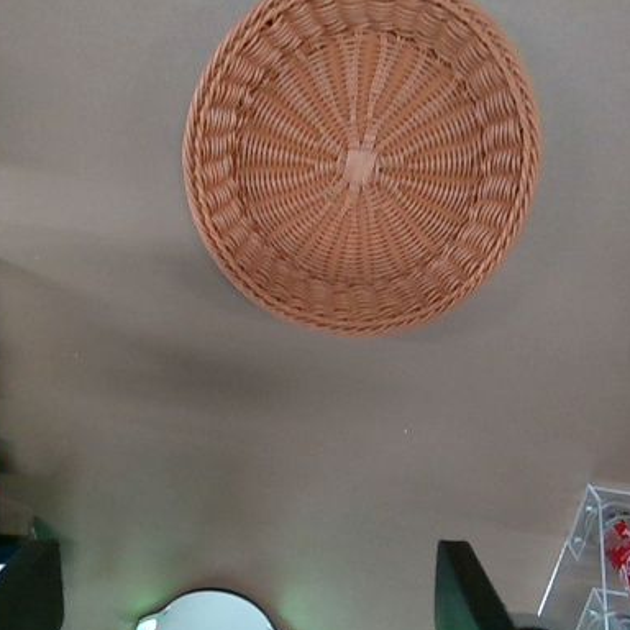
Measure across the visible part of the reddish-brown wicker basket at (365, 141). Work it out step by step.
Real size ~ 28.7 cm
Opposite edges: (191, 106), (531, 192)
Apparent size = sqrt((531 - 191)**2 + (192 - 106)**2) = 351 px
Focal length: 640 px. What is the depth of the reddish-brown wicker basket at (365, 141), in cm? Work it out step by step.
Distance from the camera = focal length * real size / apparent size = 640 * 28.7 / 351 = 52.3 cm
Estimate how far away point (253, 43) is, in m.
0.507
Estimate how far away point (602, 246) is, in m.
0.591
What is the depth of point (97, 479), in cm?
70.4
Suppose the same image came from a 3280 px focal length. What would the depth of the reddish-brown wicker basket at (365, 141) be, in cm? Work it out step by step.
Distance from the camera = focal length * real size / apparent size = 3280 * 28.7 / 351 = 268.2 cm
